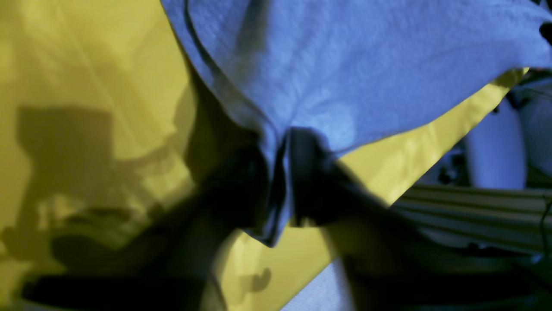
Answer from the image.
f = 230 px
Quick sanity check: the point at (x=19, y=72) more than 30 centimetres out from the camera?
(A) Yes
(B) No
=> (B) No
what is distance of the point at (x=36, y=218) to the camera
(A) 140 centimetres
(B) 29 centimetres
(C) 13 centimetres
(D) 64 centimetres
=> (C) 13 centimetres
please estimate depth for the point at (x=101, y=13)
(A) 9 centimetres
(B) 14 centimetres
=> (B) 14 centimetres
Where along the depth axis is the point at (x=80, y=84), counting from the camera?
(A) 14 centimetres
(B) 9 centimetres
=> (A) 14 centimetres
Estimate how far from the lens the point at (x=158, y=82) is.
(A) 60 centimetres
(B) 24 centimetres
(C) 16 centimetres
(D) 38 centimetres
=> (C) 16 centimetres
The point at (x=38, y=195) — depth?
(A) 26 centimetres
(B) 13 centimetres
(C) 3 centimetres
(D) 7 centimetres
=> (B) 13 centimetres
Looking at this photo, what's the depth of the point at (x=131, y=187)?
(A) 39 centimetres
(B) 9 centimetres
(C) 24 centimetres
(D) 15 centimetres
=> (D) 15 centimetres
